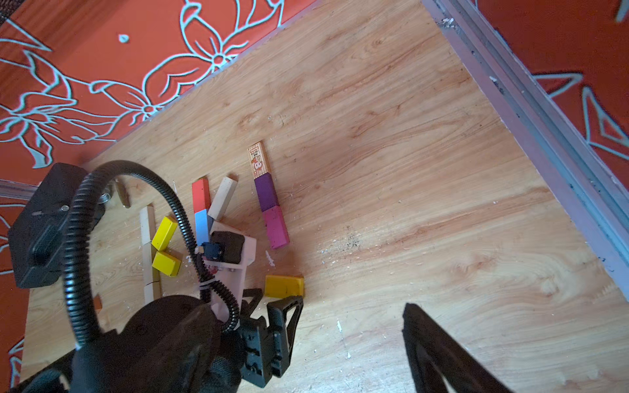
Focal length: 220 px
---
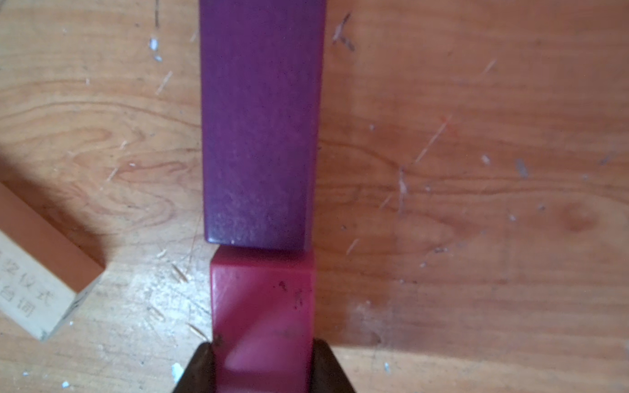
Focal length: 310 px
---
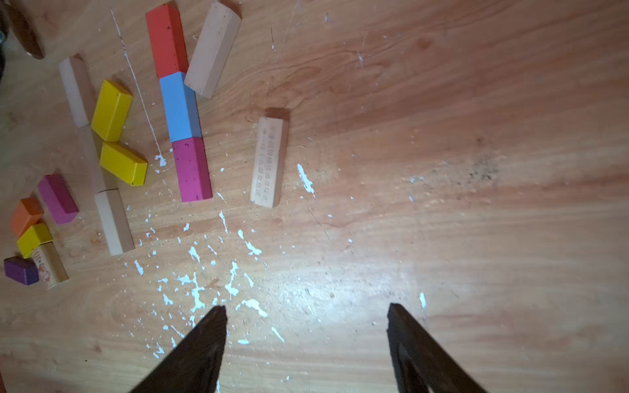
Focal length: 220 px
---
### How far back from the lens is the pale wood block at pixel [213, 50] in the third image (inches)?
8.0

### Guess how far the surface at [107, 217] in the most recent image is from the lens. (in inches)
10.9

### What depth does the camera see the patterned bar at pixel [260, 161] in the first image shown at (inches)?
15.8

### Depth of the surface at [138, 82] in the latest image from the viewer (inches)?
10.0

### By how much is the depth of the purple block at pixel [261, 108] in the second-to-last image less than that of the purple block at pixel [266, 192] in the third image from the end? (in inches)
12.2

